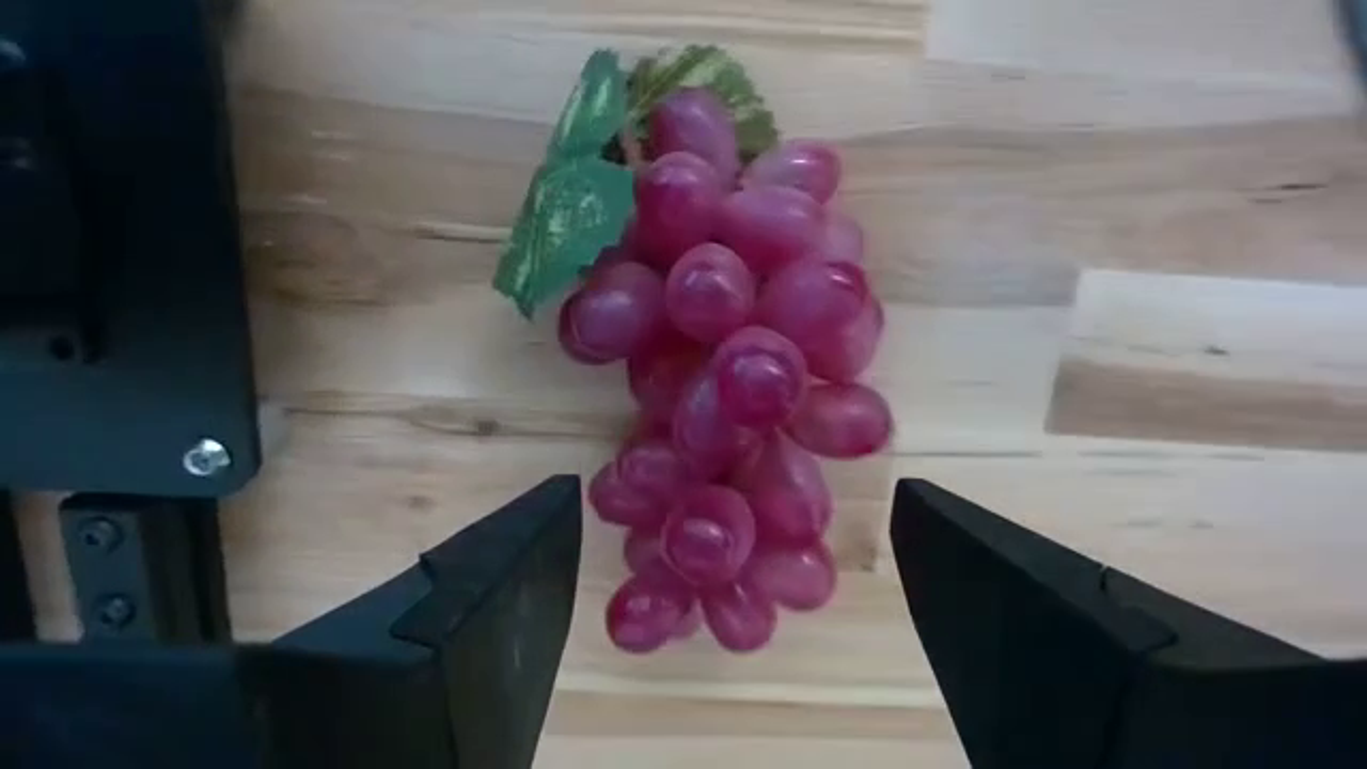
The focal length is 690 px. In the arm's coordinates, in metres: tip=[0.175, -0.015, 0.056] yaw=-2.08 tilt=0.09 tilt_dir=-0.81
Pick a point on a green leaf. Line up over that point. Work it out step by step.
Green leaf: at (577, 206)
Spot straight below the gripper: (738, 457)
Offset right in the image: about -0.029 m
Offset up in the image: about 0.047 m
Image right, in the arm's axes = (cos(yaw), sin(yaw)) = (cos(-2.08), sin(-2.08)) = (-0.487, -0.873)
Image up, in the arm's axes = (-sin(yaw), cos(yaw)) = (0.873, -0.487)
Move = offset right * image right + offset up * image up = -0.029 * (-0.487, -0.873) + 0.047 * (0.873, -0.487) = (0.055, 0.002) m
Target = tip + move = (0.175, -0.015) + (0.055, 0.002) = (0.230, -0.013) m
Distance to move = sqrt(0.055^2 + 0.002^2) = 0.055 m
Lined up already (within 0.02 m)? 0.055 >= 0.02, so no
